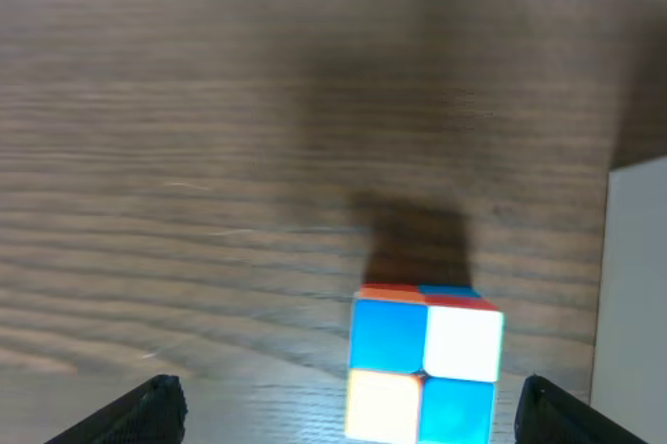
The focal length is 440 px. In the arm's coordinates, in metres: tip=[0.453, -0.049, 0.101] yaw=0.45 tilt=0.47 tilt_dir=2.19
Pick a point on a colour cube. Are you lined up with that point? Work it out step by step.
Colour cube: pixel (427, 330)
Going straight down, the gripper lands at: (352, 342)
Error right in the picture ≈ 0.025 m
Error up in the picture ≈ 0.004 m
Picture right, in the arm's axes = (cos(yaw), sin(yaw)) = (cos(0.45), sin(0.45)) = (0.900, 0.435)
Picture up, in the arm's axes = (-sin(yaw), cos(yaw)) = (-0.435, 0.900)
Move = error right × picture right + error up × picture up = 0.025 × (0.900, 0.435) + 0.004 × (-0.435, 0.900) = (0.021, 0.014) m
Target = tip + move = (0.453, -0.049) + (0.021, 0.014) = (0.474, -0.035) m
Distance to move = √(0.021² + 0.014²) = 0.025 m
Lined up (within 0.02 m)? 0.025 ≥ 0.02, so no
